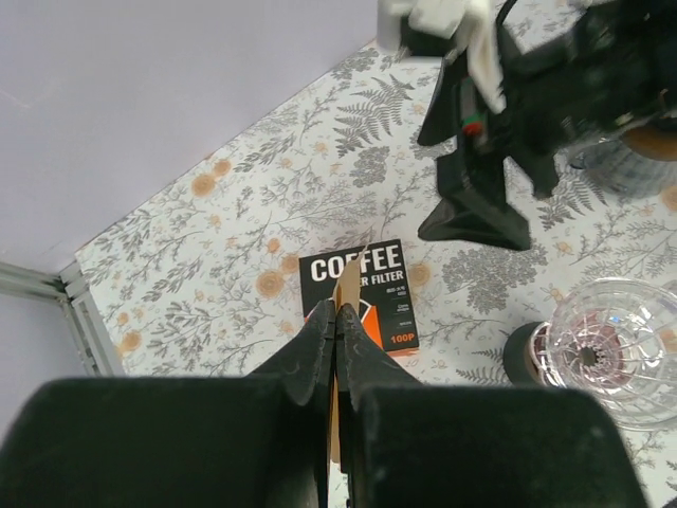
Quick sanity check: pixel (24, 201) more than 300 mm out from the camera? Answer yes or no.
yes

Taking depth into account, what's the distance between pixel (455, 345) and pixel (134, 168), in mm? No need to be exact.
approximately 510 mm

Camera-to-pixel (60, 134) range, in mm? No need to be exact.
approximately 494 mm

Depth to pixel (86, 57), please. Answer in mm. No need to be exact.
approximately 442 mm

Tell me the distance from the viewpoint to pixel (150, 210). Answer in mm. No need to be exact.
approximately 655 mm

